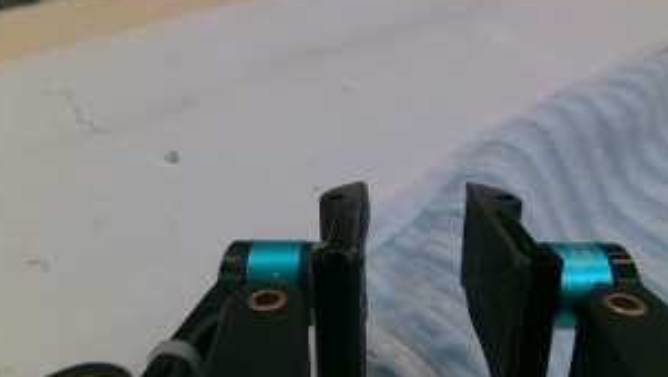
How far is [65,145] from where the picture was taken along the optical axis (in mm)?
198

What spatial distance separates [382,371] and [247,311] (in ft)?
0.267

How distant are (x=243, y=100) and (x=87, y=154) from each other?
0.066m

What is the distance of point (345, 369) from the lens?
7.8cm

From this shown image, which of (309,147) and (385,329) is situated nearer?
(385,329)

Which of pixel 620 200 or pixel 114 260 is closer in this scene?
pixel 114 260

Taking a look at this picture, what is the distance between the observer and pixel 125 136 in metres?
0.203

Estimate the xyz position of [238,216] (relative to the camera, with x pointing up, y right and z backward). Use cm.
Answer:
(-1.0, -3.5, -18.0)

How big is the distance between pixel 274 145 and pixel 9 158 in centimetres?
9.9

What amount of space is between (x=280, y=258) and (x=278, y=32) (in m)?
0.200

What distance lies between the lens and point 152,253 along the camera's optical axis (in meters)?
0.168

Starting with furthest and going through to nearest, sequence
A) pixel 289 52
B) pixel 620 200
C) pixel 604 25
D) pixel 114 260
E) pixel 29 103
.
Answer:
1. pixel 604 25
2. pixel 289 52
3. pixel 29 103
4. pixel 620 200
5. pixel 114 260

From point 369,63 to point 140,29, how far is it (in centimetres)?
11.6

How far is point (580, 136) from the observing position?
8.19 inches

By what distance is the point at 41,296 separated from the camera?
6.15 inches

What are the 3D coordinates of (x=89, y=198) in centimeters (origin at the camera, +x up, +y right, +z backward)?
(-0.4, -8.9, -18.2)

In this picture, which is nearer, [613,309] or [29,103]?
[613,309]

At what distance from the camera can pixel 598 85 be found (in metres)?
0.232

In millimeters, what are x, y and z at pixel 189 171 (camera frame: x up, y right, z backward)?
(6, -56, -192)

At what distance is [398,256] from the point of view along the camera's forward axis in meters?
0.166

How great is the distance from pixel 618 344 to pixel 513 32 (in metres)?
0.252

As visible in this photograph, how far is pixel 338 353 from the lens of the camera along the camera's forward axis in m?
0.077

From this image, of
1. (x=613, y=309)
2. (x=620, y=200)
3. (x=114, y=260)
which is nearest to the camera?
(x=613, y=309)
